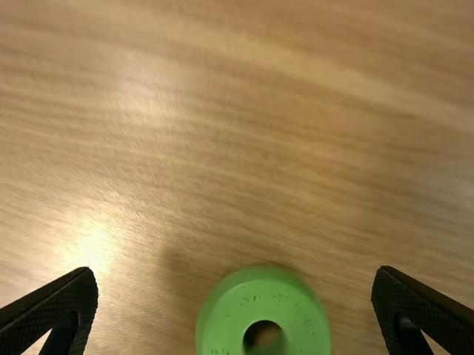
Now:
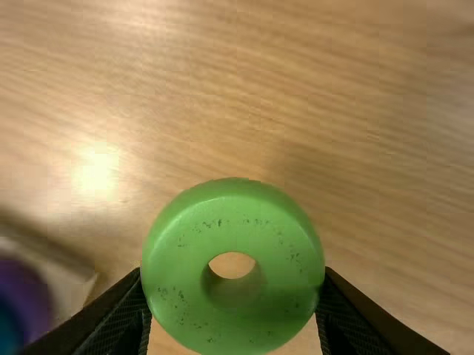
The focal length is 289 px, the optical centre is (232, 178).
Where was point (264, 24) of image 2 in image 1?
[269, 144]
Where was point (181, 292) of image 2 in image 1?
moved
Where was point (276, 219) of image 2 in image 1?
moved
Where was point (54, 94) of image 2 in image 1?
out of view
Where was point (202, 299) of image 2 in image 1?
moved
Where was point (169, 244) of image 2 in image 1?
moved
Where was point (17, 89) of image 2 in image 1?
out of view
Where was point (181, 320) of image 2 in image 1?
moved
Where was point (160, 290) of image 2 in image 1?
moved
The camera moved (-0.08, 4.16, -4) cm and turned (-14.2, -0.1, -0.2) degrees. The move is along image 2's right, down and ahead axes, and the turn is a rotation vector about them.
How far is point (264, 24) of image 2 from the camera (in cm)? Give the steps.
Same point in image 1: (269, 144)
Lens distortion: small
With the camera's turn undone = (269, 144) rotated by (14.2, 0.1, 0.2) degrees = (272, 68)
Shift in y = 68 − 24 = 44 px
Pixels from centre = 68 − 178 = -110 px
Depth = (focal length × move down − pixels from centre × move ahead) ÷ shift = (289 × 4.16 − (-110) × (-4)) ÷ 44 = (1202.24 − 440) ÷ 44 = 762.24 ÷ 44 = 17.3 cm
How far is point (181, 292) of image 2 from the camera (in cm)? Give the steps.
Same point in image 1: it moved, so can't triangulate
Depth ≈ 8.1 cm
